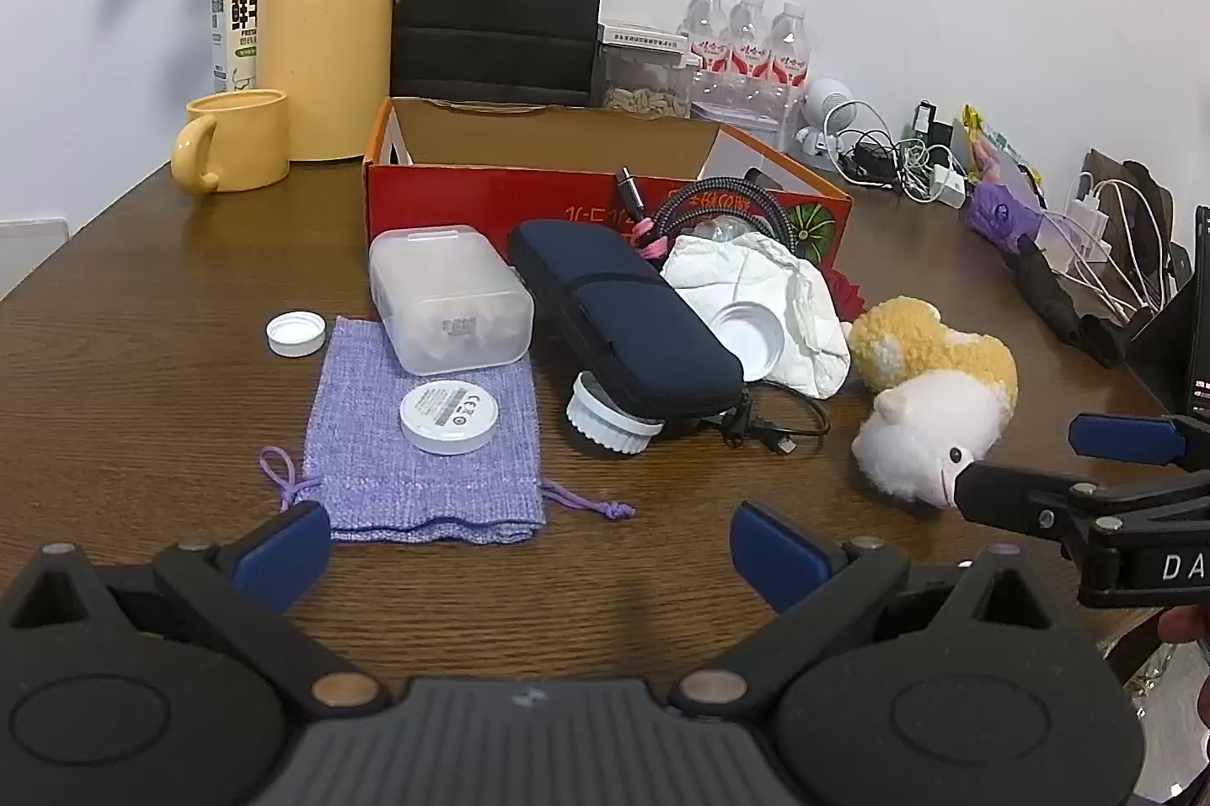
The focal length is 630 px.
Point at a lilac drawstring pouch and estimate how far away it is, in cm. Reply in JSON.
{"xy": [378, 486], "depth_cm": 22.2}
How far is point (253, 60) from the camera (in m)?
0.58
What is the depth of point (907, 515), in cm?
24.0
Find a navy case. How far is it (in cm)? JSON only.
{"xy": [627, 326], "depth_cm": 26.2}
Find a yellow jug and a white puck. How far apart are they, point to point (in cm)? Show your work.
Yellow jug: pixel (327, 3), depth ≈ 49.6 cm
White puck: pixel (444, 418), depth ≈ 25.1 cm
Difference in the image plane ≈ 38.0 cm
Depth difference = 49.6 - 25.1 = 24.5 cm
Distance = sqrt(difference in the image plane^2 + depth difference^2) = sqrt(38.0^2 + 24.5^2) = 45.2 cm
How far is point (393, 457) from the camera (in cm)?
24.0
